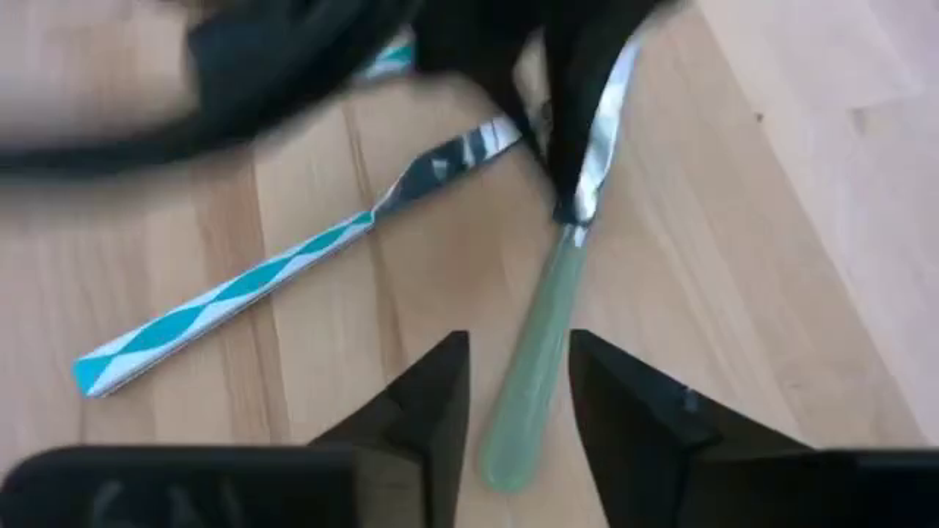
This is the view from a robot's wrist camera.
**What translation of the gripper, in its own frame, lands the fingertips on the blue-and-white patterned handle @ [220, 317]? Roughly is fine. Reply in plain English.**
The hand-frame displacement from the fingertips to the blue-and-white patterned handle @ [220, 317] is 11 cm left, 3 cm down and 7 cm forward.

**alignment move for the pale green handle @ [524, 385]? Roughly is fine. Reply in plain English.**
Aligning the claw with the pale green handle @ [524, 385] in the gripper's frame takes 1 cm right and 5 cm down.

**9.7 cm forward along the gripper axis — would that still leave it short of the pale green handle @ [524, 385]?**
no

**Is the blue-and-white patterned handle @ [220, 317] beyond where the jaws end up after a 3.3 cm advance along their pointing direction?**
yes

